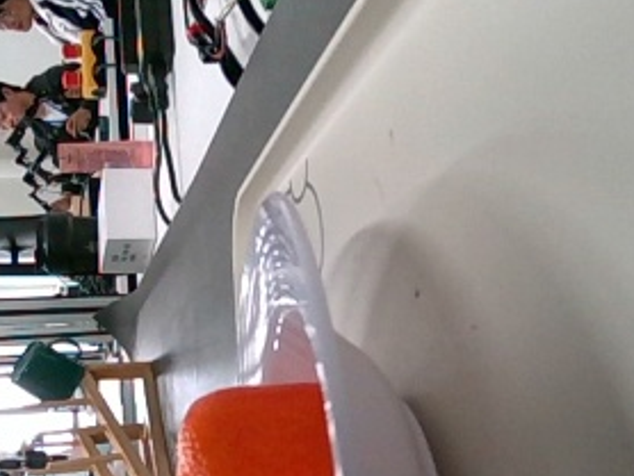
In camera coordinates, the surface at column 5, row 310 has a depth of 141.5 centimetres.
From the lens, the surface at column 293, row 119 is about 33.0 centimetres away.
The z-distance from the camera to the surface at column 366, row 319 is 28.2 centimetres.
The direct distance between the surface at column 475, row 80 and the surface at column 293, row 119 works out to 13.1 centimetres.
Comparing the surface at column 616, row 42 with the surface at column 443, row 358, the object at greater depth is the surface at column 443, row 358.
